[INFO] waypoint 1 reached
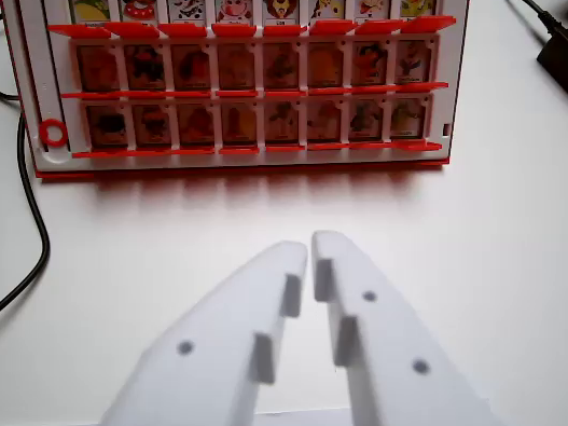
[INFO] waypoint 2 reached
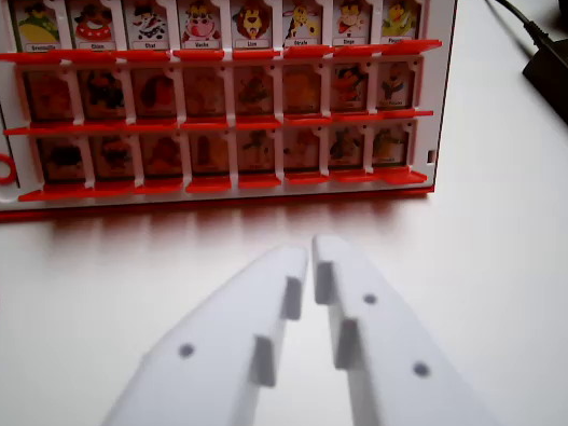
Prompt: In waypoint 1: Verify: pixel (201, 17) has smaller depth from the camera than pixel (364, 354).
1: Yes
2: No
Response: 2

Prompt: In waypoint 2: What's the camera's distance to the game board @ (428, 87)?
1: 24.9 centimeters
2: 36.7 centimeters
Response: 1

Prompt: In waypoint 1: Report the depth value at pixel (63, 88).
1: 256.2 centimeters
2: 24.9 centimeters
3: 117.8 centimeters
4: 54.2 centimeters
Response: 2

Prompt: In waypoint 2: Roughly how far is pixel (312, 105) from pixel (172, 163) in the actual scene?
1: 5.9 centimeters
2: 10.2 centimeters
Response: 2

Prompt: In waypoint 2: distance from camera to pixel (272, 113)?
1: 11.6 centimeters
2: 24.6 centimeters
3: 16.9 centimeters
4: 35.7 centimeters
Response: 2

